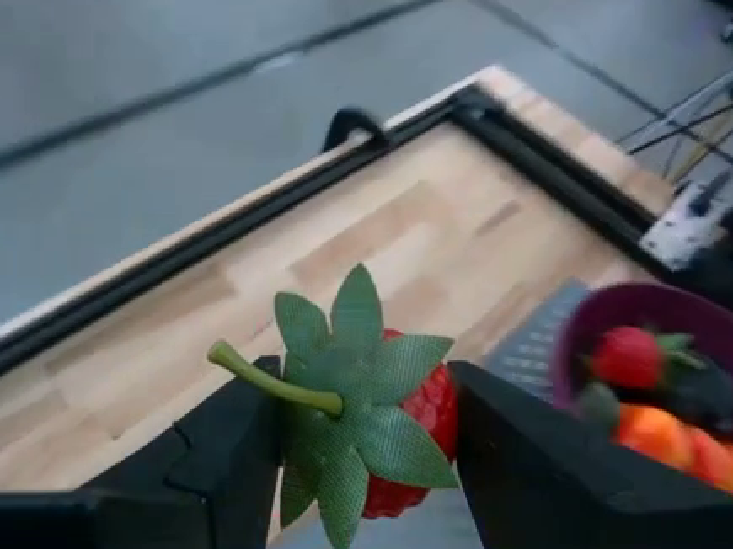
From the lens, the small red strawberry at pixel 420,442 is about 88 mm away.
From the lens, the surface at 481,431 is about 89 mm away.
From the lens, the surface at 683,19 is about 3493 mm away.
From the lens, the surface at 523,239 is about 650 mm away.
From the lens, the surface at 208,228 is about 525 mm away.
From the lens, the surface at 607,186 is about 731 mm away.
The surface at 481,431 lies at a distance from the small red strawberry at pixel 420,442 of about 10 mm.
